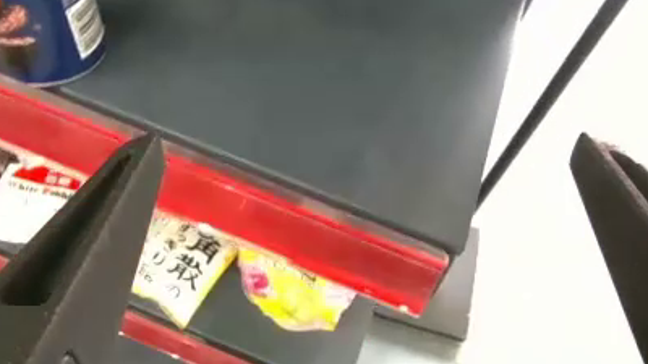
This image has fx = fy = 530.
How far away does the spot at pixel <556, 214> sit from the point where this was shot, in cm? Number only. 139.0
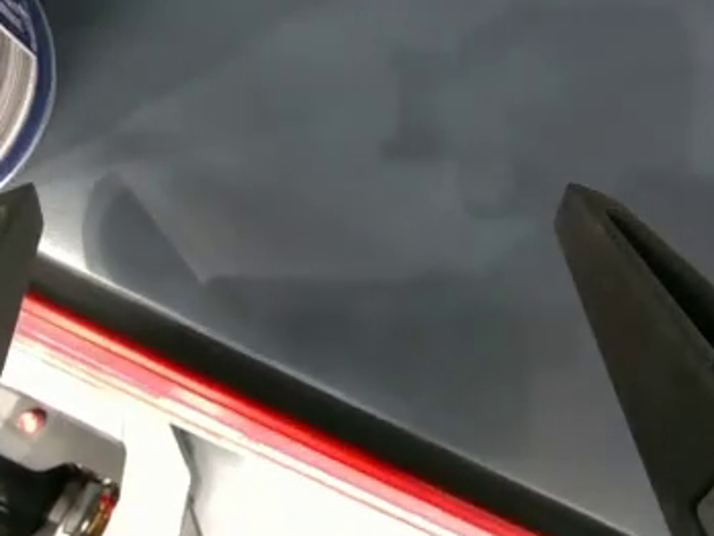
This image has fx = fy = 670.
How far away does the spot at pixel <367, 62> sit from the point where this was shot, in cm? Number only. 14.7
